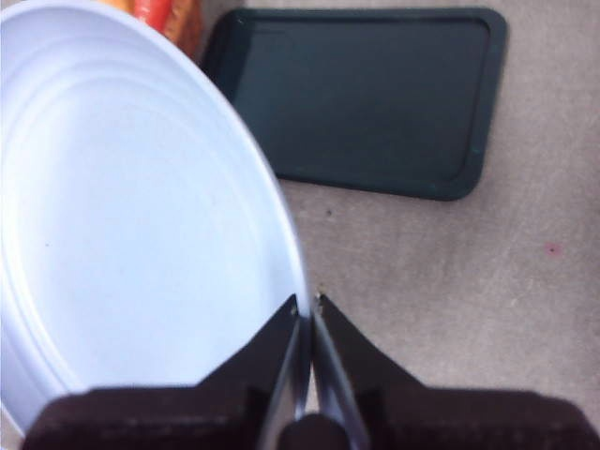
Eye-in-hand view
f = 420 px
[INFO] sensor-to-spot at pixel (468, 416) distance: 54 millimetres
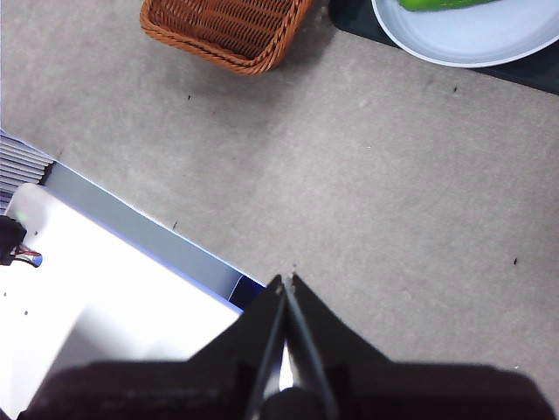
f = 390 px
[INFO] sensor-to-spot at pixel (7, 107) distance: 600 millimetres
